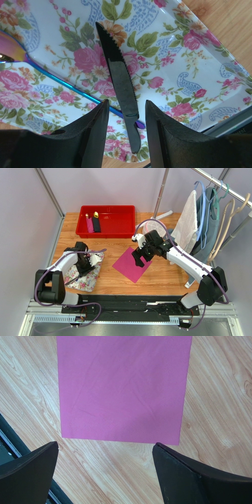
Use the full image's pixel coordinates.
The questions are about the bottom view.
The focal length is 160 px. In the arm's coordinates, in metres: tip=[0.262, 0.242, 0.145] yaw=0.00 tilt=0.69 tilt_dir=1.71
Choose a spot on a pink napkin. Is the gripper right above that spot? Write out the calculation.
Pink napkin: pixel (124, 385)
Spot straight below the gripper: (114, 421)
Offset right in the image: about 0.015 m
Offset up in the image: about 0.059 m
Image right, in the arm's axes = (cos(yaw), sin(yaw)) = (cos(0.00), sin(0.00)) = (1.000, 0.000)
Image up, in the arm's axes = (-sin(yaw), cos(yaw)) = (0.000, 1.000)
Move = offset right * image right + offset up * image up = 0.015 * (1.000, 0.000) + 0.059 * (0.000, 1.000) = (0.015, 0.059) m
New position = tip + move = (0.262, 0.242) + (0.015, 0.059) = (0.277, 0.301) m
Length of the move = sqrt(0.015^2 + 0.059^2) = 0.061 m
Lined up (within 0.02 m)? 0.061 >= 0.02, so no
